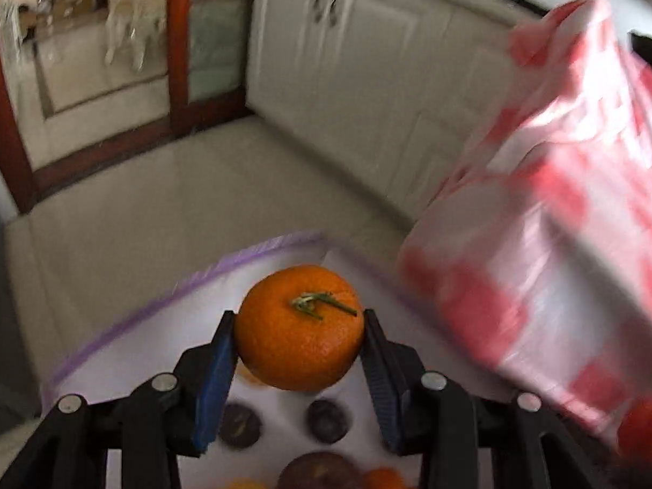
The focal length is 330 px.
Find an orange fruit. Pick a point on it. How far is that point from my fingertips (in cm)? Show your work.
Where the fingertips would meet: pixel (300, 324), depth ≈ 13.1 cm
Orange fruit: pixel (297, 341), depth ≈ 9.5 cm
Forward = object depth - fingertip depth = 9.5 - 13.1 = -3.6 cm
Right of the fingertips ≈ -0.1 cm
Down from the fingertips ≈ -0.4 cm
Total distance = √(forward² + right² + down²) = √((-3.6)² + (-0.1)² + (-0.4)²) = 3.6 cm
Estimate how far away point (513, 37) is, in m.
0.28
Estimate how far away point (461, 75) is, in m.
0.66
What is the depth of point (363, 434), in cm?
25.1
